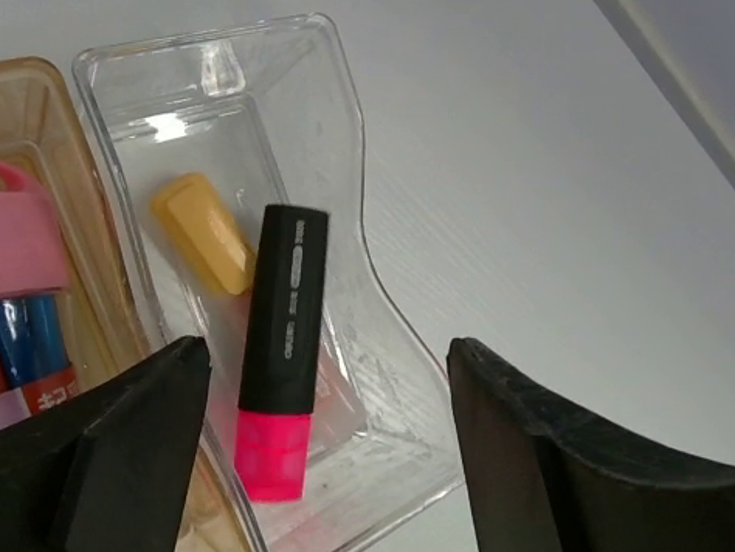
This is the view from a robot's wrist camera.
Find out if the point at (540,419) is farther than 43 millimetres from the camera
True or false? True.
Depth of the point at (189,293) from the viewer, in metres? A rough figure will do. Around 0.22 metres.
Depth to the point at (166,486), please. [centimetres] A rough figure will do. Around 12 centimetres.
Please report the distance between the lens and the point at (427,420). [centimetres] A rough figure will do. Around 27 centimetres.
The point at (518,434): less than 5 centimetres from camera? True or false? False.
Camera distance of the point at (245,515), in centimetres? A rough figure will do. Around 16 centimetres.
